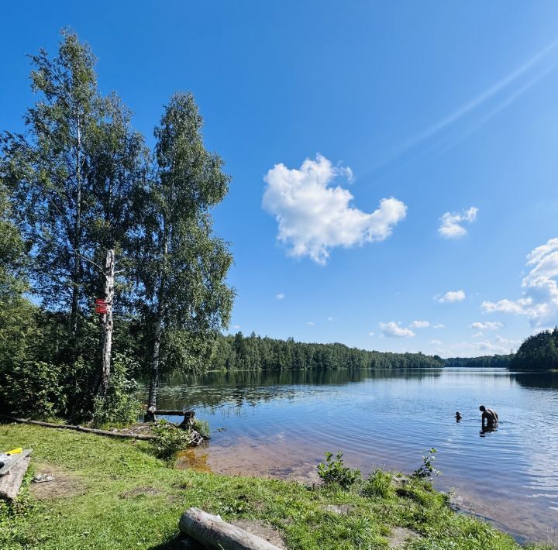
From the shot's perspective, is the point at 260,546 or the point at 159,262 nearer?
the point at 260,546

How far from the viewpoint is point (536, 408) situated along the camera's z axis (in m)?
32.2

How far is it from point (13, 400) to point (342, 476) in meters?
14.8

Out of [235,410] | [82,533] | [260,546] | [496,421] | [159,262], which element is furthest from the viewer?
[235,410]

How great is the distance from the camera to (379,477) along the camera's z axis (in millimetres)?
9453

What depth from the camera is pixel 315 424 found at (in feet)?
77.3

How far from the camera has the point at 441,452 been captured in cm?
1633

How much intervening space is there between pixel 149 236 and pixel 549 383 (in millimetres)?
80315

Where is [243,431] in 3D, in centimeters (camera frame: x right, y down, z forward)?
(-222, 984, 2047)

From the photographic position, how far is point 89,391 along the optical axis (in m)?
16.3

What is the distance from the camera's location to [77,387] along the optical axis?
1579 cm

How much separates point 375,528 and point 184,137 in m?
21.8

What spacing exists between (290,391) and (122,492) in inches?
1618

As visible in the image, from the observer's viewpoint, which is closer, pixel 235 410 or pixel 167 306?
pixel 167 306

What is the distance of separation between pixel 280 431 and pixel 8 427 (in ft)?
46.4

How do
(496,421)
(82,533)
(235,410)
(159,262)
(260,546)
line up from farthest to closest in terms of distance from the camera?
(235,410) → (496,421) → (159,262) → (82,533) → (260,546)

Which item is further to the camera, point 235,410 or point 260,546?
point 235,410

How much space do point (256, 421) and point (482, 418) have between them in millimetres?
15832

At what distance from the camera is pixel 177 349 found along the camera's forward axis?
19.3 metres

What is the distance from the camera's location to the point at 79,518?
6219 mm

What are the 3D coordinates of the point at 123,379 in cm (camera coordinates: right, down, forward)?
(-774, 519, 1617)

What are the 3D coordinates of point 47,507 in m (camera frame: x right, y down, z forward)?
(-4.75, 4.78, 6.66)

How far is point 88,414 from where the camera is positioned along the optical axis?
1516 cm
